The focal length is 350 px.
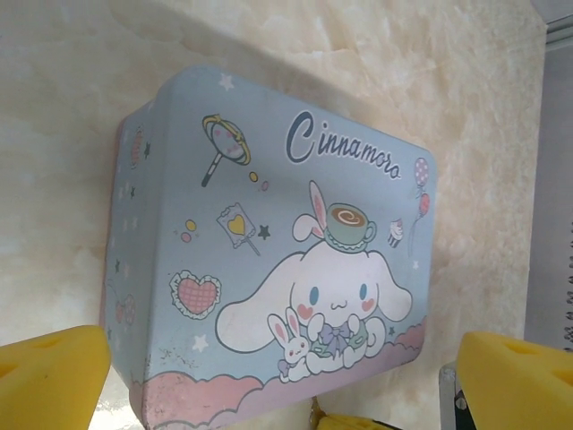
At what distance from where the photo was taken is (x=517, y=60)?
520 mm

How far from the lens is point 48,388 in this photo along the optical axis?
7.2 cm

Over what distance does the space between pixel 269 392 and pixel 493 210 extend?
0.450 m

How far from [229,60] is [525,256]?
571 mm

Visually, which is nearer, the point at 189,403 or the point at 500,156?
the point at 189,403

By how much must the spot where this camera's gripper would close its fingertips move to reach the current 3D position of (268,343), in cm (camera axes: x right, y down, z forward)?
(-0.6, 1.6, 4.7)

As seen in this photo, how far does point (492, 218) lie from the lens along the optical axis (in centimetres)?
47.2

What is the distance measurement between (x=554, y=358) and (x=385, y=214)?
0.118 metres

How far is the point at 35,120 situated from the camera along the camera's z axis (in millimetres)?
151

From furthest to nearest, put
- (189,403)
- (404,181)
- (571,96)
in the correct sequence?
(571,96) → (404,181) → (189,403)

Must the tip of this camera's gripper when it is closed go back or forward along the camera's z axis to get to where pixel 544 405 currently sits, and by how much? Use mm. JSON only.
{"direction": "back", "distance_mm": 28}

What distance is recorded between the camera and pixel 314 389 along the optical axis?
0.521 ft

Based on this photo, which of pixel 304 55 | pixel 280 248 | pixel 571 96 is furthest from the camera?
pixel 571 96

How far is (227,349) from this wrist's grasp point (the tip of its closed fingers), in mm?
43

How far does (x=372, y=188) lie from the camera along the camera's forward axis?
180mm

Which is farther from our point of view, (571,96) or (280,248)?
(571,96)

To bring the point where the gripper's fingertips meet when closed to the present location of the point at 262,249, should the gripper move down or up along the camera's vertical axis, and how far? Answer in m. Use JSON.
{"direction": "up", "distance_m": 0.022}

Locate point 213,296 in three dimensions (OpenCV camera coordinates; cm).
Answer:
(-2.4, 2.8, 12.5)

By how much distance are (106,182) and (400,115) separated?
0.264 m

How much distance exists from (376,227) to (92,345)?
5.48 inches

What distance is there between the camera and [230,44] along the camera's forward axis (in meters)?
0.212

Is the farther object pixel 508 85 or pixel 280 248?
pixel 508 85

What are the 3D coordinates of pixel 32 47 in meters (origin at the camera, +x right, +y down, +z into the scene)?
(-0.107, -0.073, 0.150)

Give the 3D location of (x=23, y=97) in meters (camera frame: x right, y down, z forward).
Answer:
(-0.110, -0.052, 0.149)

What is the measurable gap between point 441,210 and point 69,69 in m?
0.357

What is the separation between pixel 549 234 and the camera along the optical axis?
2.035ft

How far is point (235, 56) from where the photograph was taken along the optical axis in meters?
0.214
